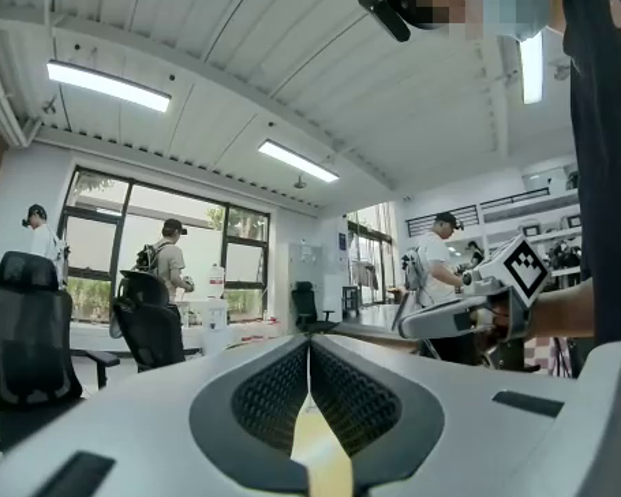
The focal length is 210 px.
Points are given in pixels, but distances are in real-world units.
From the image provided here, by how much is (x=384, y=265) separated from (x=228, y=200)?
13.325 ft

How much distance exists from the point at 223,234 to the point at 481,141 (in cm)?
478.1

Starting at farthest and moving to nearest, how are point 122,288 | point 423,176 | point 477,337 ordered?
point 423,176
point 122,288
point 477,337

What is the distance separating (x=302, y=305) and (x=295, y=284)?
16.10 inches

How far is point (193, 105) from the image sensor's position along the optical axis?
192.2 centimetres

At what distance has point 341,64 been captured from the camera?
61.80 inches

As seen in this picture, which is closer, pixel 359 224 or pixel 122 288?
pixel 122 288

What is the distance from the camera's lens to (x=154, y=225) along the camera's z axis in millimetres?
3011

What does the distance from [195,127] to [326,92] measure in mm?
1771

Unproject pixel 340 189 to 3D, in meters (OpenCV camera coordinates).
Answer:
(0.638, -1.259, 4.216)

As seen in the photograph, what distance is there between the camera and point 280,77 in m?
1.70

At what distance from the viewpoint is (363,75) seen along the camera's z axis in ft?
5.50

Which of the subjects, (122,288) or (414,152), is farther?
(414,152)

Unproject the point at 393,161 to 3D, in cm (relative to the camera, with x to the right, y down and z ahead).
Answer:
(142.2, -147.2, 319.0)

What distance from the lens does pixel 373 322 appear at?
13.985ft

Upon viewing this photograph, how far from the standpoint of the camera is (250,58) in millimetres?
1445

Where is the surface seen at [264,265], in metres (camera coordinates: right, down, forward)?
(-1.012, 0.376, 4.420)

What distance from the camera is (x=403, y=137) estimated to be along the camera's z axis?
2.58m

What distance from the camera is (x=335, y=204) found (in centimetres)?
489.8

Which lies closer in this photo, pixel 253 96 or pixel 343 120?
pixel 253 96

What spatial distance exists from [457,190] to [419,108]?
3.29 meters

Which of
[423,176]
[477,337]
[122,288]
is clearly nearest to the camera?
[477,337]

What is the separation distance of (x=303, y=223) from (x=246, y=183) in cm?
169.3
